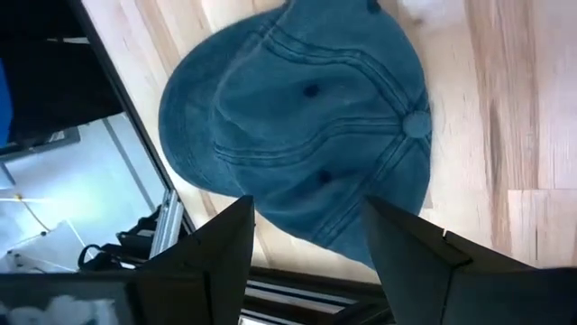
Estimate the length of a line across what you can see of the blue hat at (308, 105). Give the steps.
Real span ≈ 19.3 cm
Endpoints: (195, 47), (429, 167)
Span in the image = √((429 - 195)² + (167 - 47)²) = 263 px
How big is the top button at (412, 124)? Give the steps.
Real span ≈ 1.5 cm
Endpoints: (403, 124), (430, 124)
Span in the image = 430 - 403 = 27 px
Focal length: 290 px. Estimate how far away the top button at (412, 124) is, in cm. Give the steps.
Distance from the camera = focal length × real span / span in the image = 290 × 1.5 / 27 = 16.1 cm
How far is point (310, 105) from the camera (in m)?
0.17
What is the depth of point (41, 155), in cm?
273.0
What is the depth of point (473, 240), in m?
0.21
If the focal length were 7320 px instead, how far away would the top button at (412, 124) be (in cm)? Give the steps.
Distance from the camera = focal length × real span / span in the image = 7320 × 1.5 / 27 = 406.7 cm
